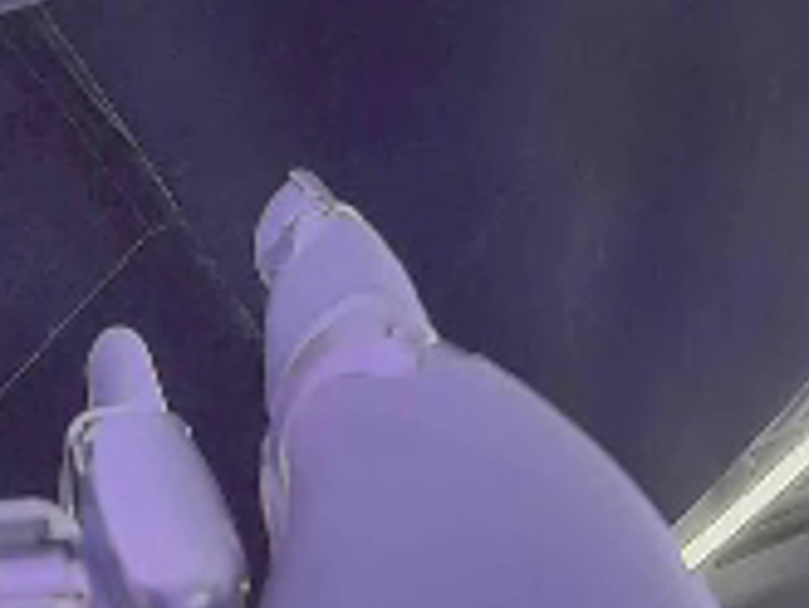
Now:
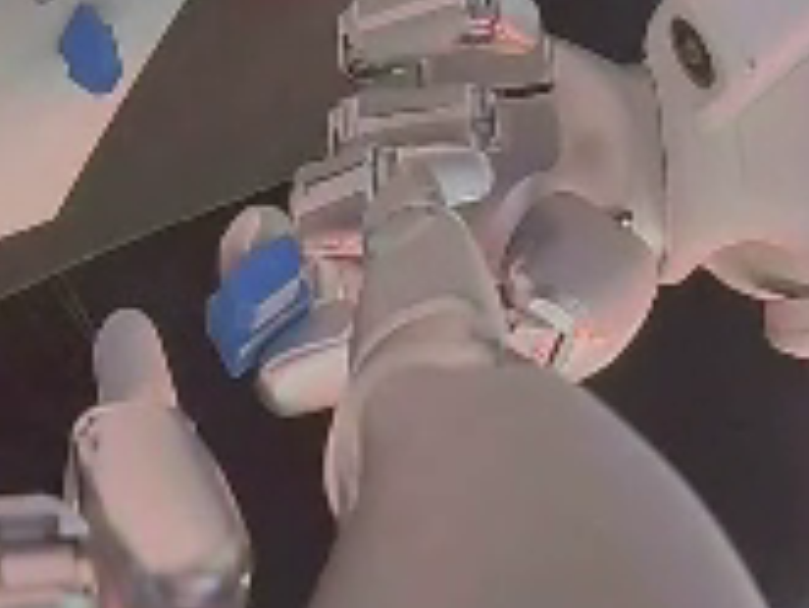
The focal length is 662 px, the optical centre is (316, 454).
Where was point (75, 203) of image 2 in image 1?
out of view
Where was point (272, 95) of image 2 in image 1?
out of view
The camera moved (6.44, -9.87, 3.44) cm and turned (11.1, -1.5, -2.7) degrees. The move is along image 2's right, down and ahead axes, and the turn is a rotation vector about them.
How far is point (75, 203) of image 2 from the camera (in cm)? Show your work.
Match in image 1: out of view, so can't triangulate
Estimated depth ≈ 35.0 cm
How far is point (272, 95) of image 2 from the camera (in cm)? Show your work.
Match in image 1: out of view, so can't triangulate
Estimated depth ≈ 44.5 cm
